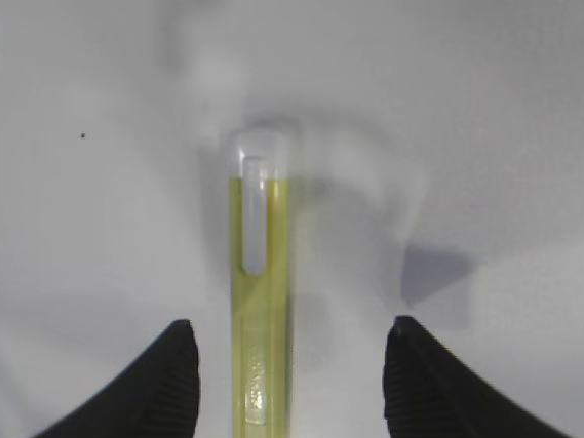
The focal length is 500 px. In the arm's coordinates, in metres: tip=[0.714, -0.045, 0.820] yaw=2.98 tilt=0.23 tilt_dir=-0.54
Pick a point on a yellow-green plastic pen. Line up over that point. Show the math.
Yellow-green plastic pen: at (261, 337)
Where the gripper would land: (303, 288)
Error right in the image ≈ -0.011 m
Error up in the image ≈ -0.014 m
Image right, in the arm's axes = (cos(yaw), sin(yaw)) = (cos(2.98), sin(2.98)) = (-0.987, 0.161)
Image up, in the arm's axes = (-sin(yaw), cos(yaw)) = (-0.161, -0.987)
Move = error right × image right + error up × image up = -0.011 × (-0.987, 0.161) + (-0.014) × (-0.161, -0.987) = (0.013, 0.012) m
Target = tip + move = (0.714, -0.045) + (0.013, 0.012) = (0.727, -0.033) m
Distance to move = √(0.013² + 0.012²) = 0.018 m
Lined up before moving (within 0.02 m)? 0.018 < 0.02, so yes
